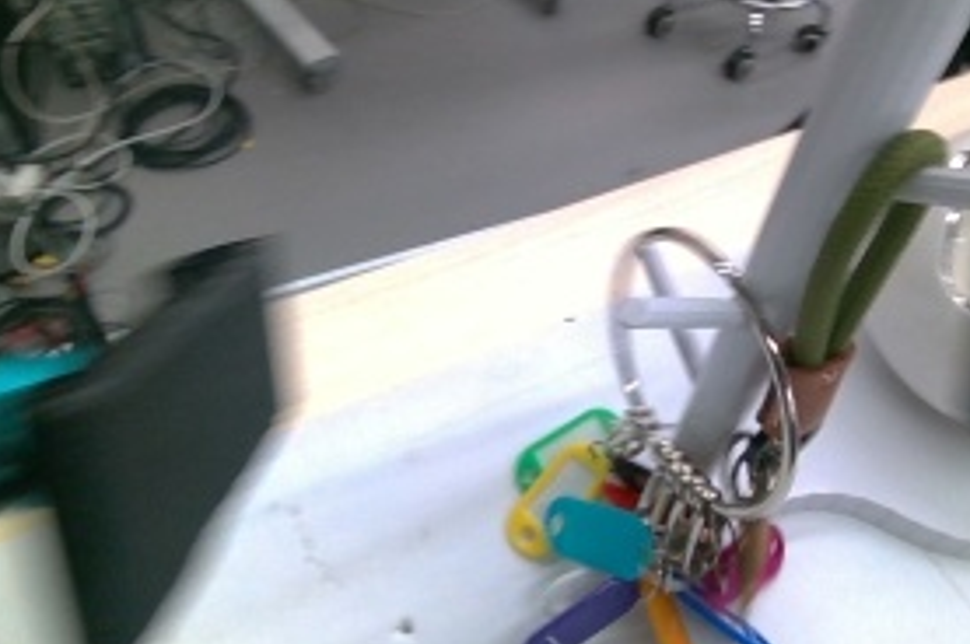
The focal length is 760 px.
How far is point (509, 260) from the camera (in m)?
0.41
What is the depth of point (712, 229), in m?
0.44
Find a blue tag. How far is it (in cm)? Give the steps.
Location: (597, 533)
Edge pixels: (589, 564), (608, 504)
Size in the image = √((608 - 589)² + (564 - 504)²) = 63 px
True size ≈ 2.2 cm
Depth = focal length × true size / size in the image = 760 × 2.2 / 63 = 26.5 cm
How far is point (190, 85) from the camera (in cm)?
143.0
